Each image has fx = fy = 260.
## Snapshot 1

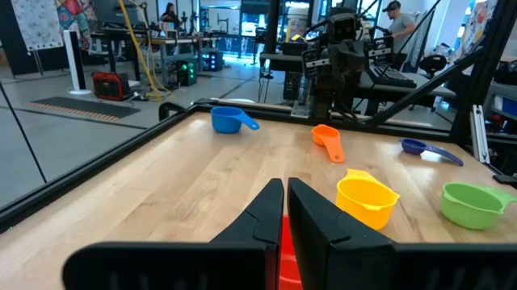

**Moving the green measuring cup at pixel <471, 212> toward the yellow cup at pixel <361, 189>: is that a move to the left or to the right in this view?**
Left.

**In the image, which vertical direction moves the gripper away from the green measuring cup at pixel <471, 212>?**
Up.

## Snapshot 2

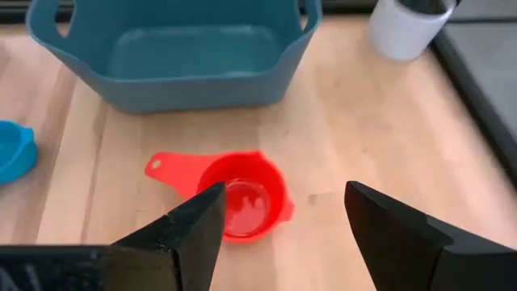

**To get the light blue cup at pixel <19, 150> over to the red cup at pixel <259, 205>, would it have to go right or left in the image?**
Right.

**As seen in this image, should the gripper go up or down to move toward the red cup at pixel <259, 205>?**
Down.

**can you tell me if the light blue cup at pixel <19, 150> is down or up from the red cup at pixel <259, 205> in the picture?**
Up.

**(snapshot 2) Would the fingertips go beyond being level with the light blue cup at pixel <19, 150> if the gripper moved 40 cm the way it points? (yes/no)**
Yes.

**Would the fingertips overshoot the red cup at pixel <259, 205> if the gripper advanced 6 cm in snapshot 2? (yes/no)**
No.

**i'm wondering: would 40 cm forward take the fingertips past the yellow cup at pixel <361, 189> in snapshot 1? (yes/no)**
Yes.

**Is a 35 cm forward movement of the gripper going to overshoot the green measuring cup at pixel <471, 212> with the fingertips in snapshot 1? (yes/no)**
Yes.

